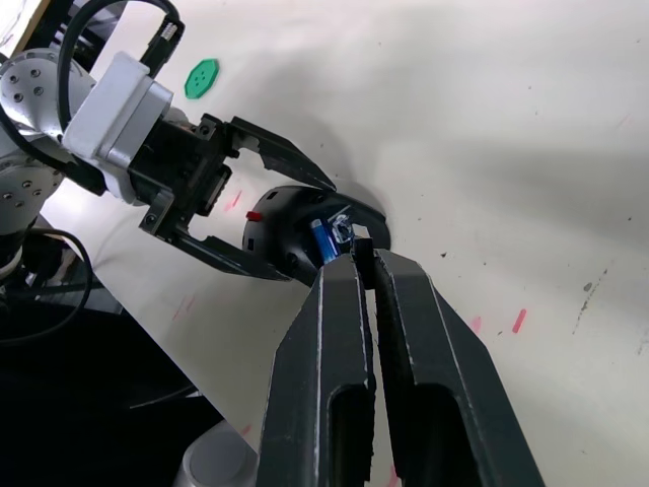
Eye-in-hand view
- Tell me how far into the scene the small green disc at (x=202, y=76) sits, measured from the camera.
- 41.7 cm
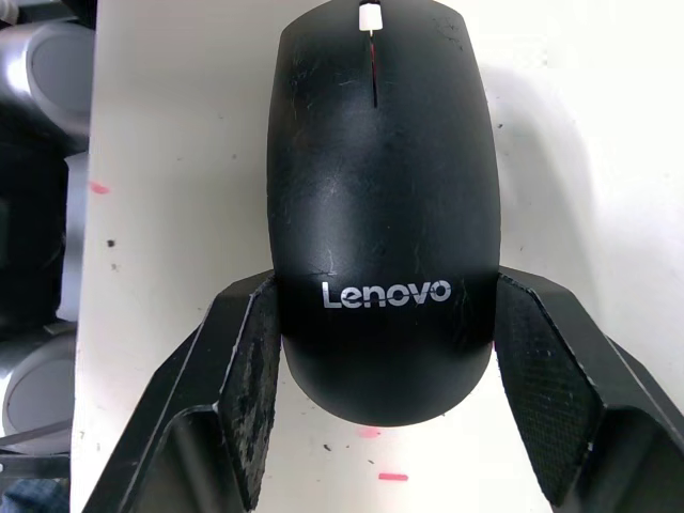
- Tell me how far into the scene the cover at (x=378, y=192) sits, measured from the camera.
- 8.3 cm
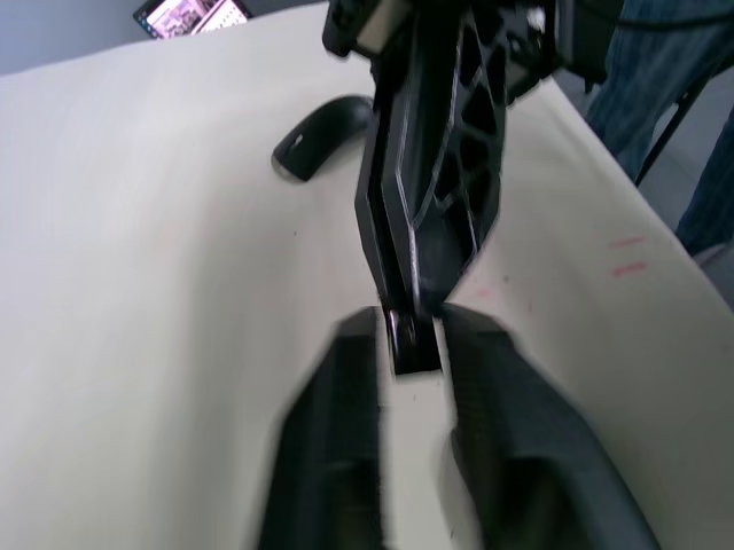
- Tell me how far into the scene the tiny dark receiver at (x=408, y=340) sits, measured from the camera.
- 9.5 cm
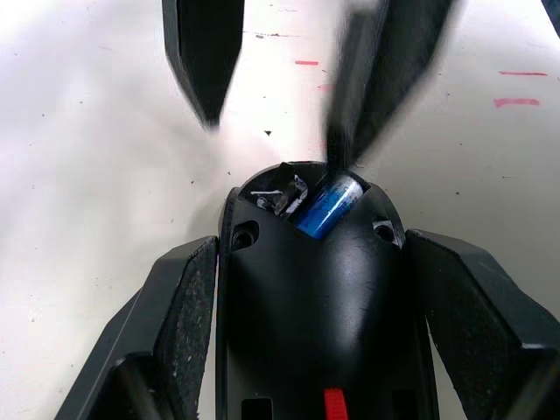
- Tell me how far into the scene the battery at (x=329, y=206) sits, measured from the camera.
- 9.8 cm
